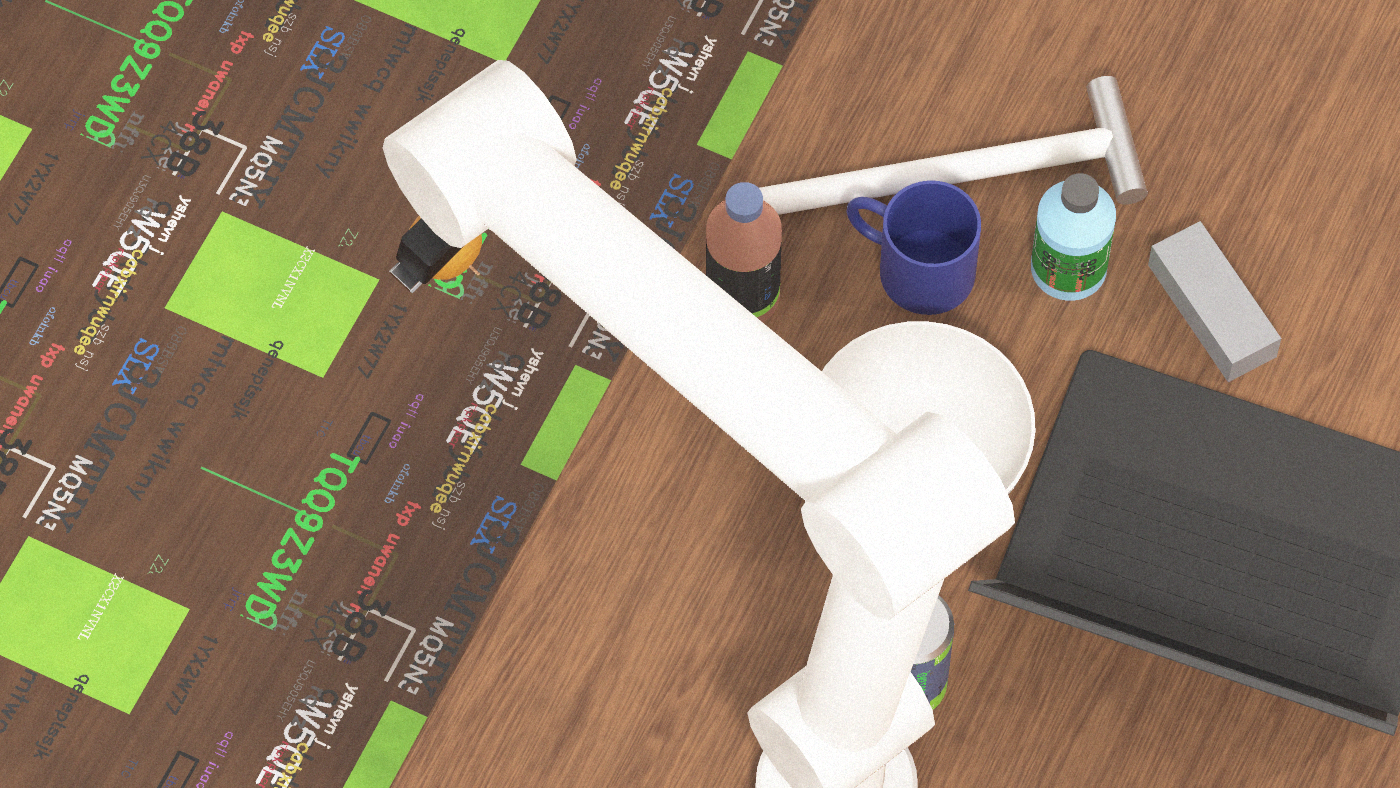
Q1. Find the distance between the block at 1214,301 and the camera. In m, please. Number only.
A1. 3.81

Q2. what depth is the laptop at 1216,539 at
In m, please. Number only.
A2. 3.74

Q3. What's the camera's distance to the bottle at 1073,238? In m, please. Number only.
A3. 3.76

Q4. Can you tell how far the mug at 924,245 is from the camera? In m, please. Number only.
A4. 3.87

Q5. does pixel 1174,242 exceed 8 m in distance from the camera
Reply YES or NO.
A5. NO

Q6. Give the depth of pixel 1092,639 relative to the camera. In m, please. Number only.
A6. 3.72

